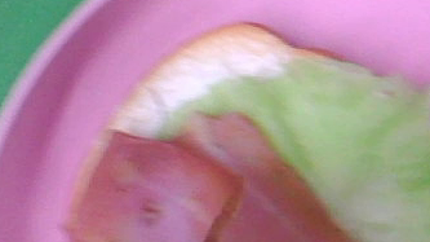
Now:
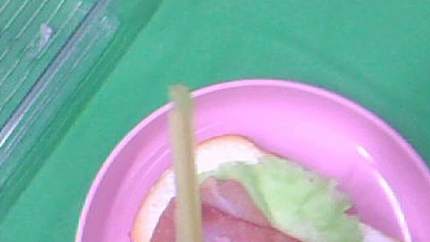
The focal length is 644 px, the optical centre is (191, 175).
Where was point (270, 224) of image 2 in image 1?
[309, 189]
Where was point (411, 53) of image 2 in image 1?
out of view
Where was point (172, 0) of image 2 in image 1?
out of view
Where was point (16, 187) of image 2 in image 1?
out of view
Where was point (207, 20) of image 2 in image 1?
out of view
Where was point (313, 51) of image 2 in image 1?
out of view
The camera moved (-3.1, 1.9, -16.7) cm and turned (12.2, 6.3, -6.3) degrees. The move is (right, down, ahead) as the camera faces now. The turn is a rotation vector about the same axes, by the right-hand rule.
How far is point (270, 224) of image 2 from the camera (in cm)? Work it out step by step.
In image 1: (309, 189)
Lens distortion: small
Corrected for the turn = (309, 189) rotated by (-12.2, -6.3, 6.3) degrees = (229, 337)
Disparity in y = 337 − 224 = 113 px
Pixels from centre = 337 − 175 = 162 px
Depth = (focal length × move down − pixels from centre × move ahead) / disparity = (644 × 1.9 − 162 × (-16.7)) / 113 = (1223.6 − (-2705.4)) / 113 = 3929 / 113 = 34.8 cm
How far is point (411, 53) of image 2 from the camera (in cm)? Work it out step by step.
In image 1: out of view, so can't triangulate
Estimated depth ≈ 40.4 cm
